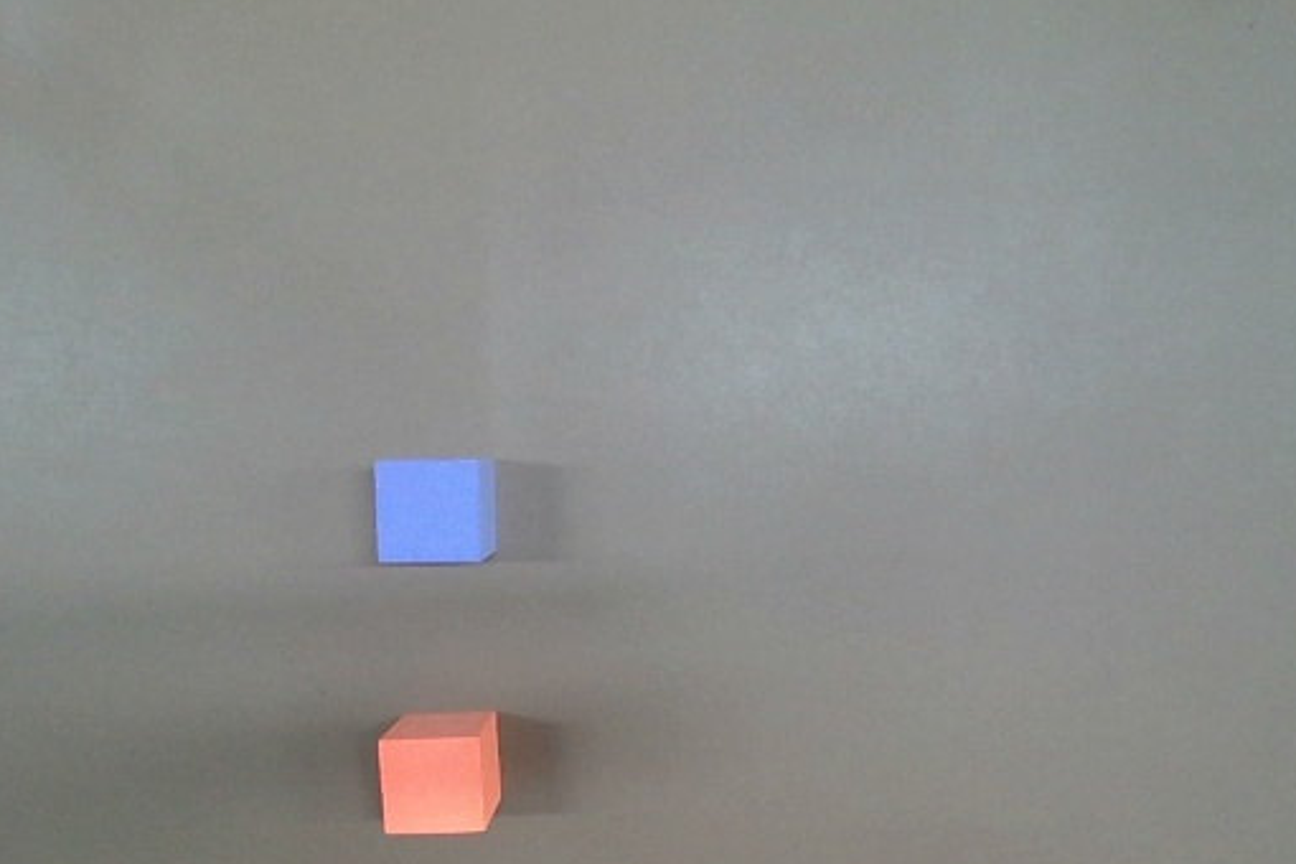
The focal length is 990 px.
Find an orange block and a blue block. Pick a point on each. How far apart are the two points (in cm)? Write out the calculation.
Orange block: pixel (440, 758), depth ≈ 59.2 cm
Blue block: pixel (435, 504), depth ≈ 56.7 cm
Difference across the image ≈ 15.1 cm
Depth difference = 59.2 − 56.7 = 2.5 cm
Total distance = √(difference across the image² + depth difference²) = √(15.1² + 2.5²) = 15.3 cm
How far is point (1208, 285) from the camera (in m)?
0.607
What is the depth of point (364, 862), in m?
0.665
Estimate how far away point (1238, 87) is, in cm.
59.0
